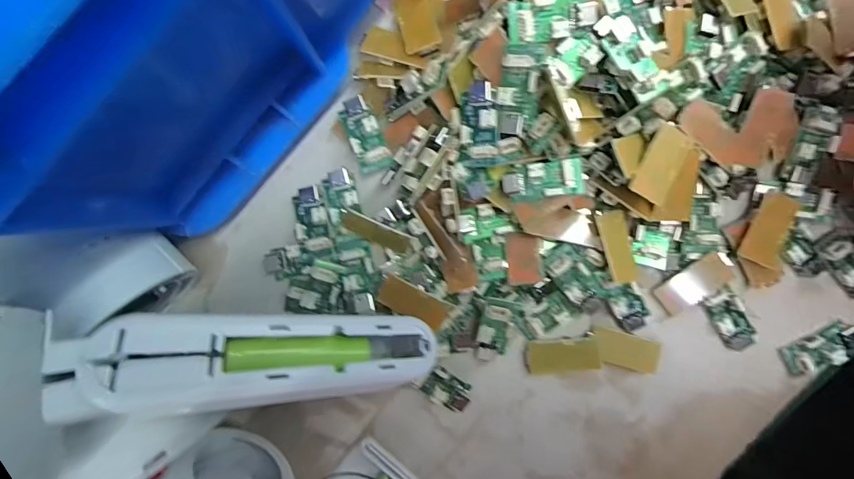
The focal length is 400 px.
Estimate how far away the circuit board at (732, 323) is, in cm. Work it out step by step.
Endpoints: (716, 294), (744, 349)
Actual size ≈ 2.7 cm
Size in pixels = sqrt((744 - 716)^2 + (349 - 294)^2) = 62 px
Depth = focal length * actual size / size in pixels = 400 * 2.7 / 62 = 17.4 cm
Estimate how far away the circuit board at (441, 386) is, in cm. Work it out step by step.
Endpoints: (425, 378), (467, 405)
Actual size ≈ 2.3 cm
Size in pixels = sqrt((467 - 425)^2 + (405 - 378)^2) = 50 px
Depth = focal length * actual size / size in pixels = 400 * 2.3 / 50 = 18.4 cm
